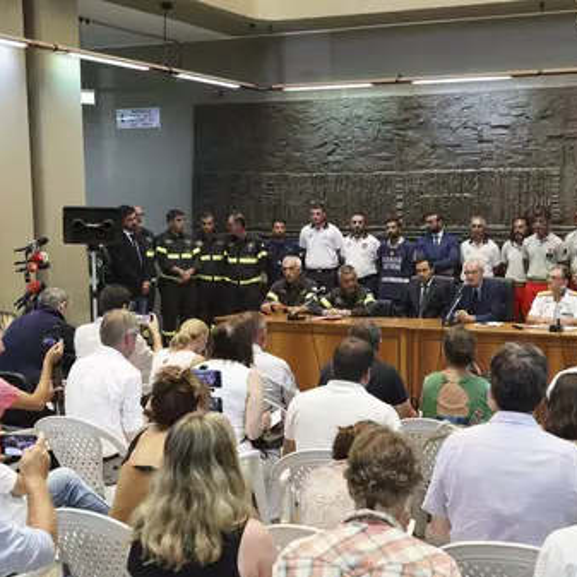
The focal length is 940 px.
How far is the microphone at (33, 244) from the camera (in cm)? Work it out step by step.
Edge pixels: (14, 251), (48, 238)
Actual size parallel to the image plane ≈ 34.4 cm
Size in pixels = √((48 - 14)² + (251 - 238)²) = 36 px
Distance = focal length · actual size / size in pixels = 940 · 34.4 / 36 = 898.2 cm
